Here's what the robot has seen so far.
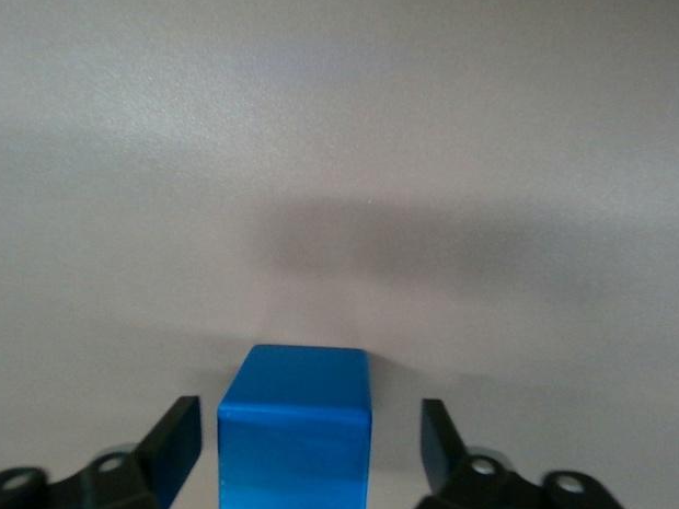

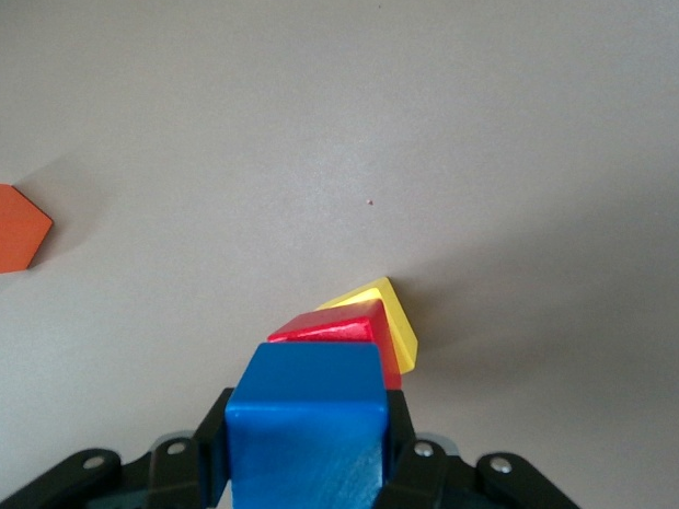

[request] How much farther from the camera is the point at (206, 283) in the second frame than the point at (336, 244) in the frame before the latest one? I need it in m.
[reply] 0.139 metres
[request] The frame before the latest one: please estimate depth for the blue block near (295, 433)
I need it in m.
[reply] 0.131 metres
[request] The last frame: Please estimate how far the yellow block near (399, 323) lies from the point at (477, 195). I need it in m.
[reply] 0.093 metres
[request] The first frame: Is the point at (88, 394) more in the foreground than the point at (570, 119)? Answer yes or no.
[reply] No
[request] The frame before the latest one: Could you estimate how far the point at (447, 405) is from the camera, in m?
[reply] 0.180 metres
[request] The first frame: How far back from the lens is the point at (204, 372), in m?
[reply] 0.180 metres
